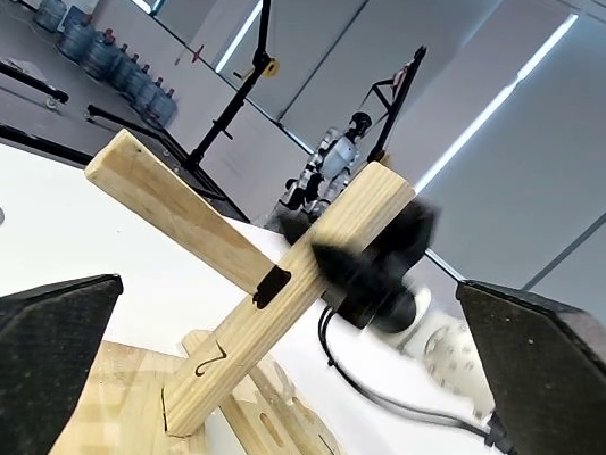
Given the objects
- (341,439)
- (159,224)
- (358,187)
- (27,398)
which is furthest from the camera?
(341,439)

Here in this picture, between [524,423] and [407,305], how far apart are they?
0.222m

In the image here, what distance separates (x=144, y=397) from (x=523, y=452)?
214 mm

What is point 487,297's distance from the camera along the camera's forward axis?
3.25 inches

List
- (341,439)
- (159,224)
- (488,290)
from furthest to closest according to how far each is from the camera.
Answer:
1. (341,439)
2. (159,224)
3. (488,290)

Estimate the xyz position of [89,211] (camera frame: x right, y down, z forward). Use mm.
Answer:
(-240, -18, 388)

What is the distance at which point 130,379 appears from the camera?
21.4 cm

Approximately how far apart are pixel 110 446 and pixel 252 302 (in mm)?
112

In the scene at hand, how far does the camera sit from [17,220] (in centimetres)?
30.2

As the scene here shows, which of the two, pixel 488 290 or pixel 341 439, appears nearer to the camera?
pixel 488 290

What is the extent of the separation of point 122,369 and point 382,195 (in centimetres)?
20.4

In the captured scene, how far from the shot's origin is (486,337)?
81 millimetres

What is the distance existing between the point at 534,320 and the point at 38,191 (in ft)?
1.408

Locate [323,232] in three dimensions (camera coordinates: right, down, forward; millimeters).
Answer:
(14, 4, 235)

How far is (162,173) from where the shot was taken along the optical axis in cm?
17.2

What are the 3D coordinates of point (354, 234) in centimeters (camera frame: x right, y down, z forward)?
(3.4, 0.5, 22.8)

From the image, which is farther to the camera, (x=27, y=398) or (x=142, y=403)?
(x=142, y=403)

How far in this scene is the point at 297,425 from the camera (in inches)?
11.51

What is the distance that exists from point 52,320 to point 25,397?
15mm

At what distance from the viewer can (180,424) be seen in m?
0.208

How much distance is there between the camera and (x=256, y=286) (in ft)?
0.752

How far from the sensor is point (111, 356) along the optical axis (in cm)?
21.9
